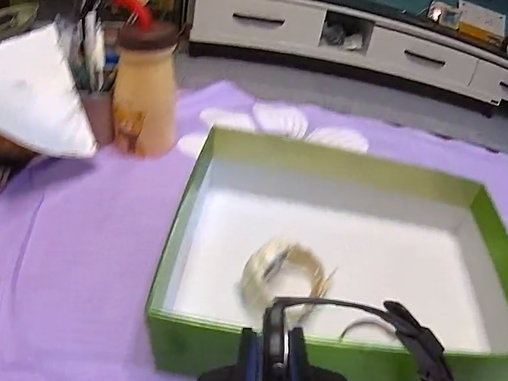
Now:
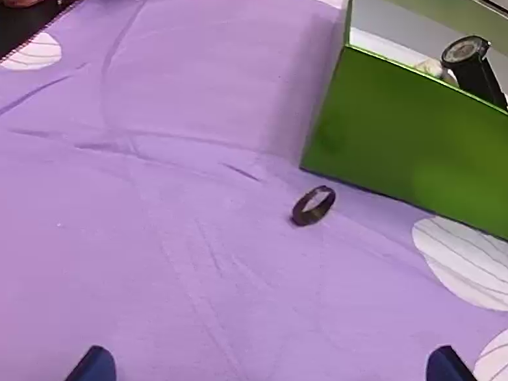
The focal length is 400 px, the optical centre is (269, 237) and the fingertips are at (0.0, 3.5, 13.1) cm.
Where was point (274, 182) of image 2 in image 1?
out of view
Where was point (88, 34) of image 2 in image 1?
[0, 242]
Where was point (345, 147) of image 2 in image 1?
[190, 347]
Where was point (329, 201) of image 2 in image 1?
out of view
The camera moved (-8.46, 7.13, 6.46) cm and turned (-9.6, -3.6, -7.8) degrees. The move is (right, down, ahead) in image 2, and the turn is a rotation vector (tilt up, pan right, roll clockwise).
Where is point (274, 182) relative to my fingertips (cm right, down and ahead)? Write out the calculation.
Match in image 1: out of view, so can't triangulate
Depth by eye ≈ 19.2 cm
Right of the camera = (x - centre x) * depth / focal length = (274 - 269) * 19.2 / 400 = 0.2 cm
Down from the camera = (y - centre y) * depth / focal length = (182 - 237) * 19.2 / 400 = -2.6 cm
Offset = (right, down, depth) - fingertips = (0.2, -2.6, 19.2) - (0.0, 3.5, 13.1) = (0.2, -6.1, 6.1) cm
Is that point where the fingertips would close? no
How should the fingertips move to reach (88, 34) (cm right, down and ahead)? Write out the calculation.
Match in image 1: (0, 242)
Lens distortion: too large to triangulate
Depth by eye ≈ 23.9 cm
Right of the camera ≈ -13.0 cm
Down from the camera ≈ -14.6 cm
Offset = (right, down, depth) - fingertips = (-13.0, -14.6, 23.9) - (0.0, 3.5, 13.1) = (-13.0, -18.1, 10.8) cm
Is that point where the fingertips would close? no
